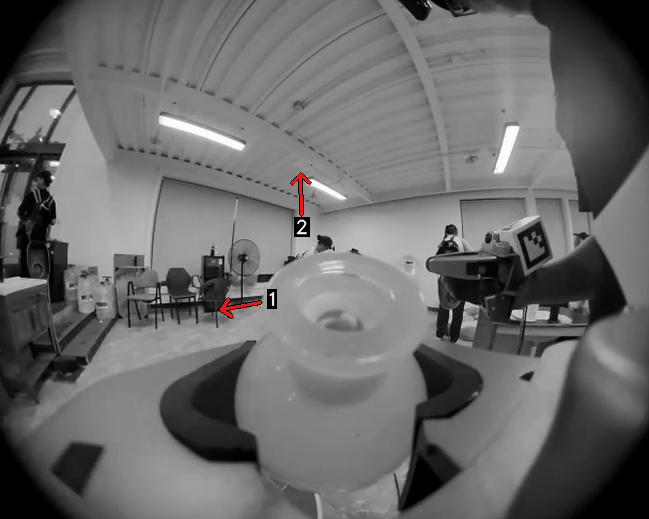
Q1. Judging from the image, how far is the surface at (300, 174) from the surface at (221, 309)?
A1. About 3.21 metres.

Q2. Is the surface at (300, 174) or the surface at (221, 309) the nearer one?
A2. The surface at (221, 309).

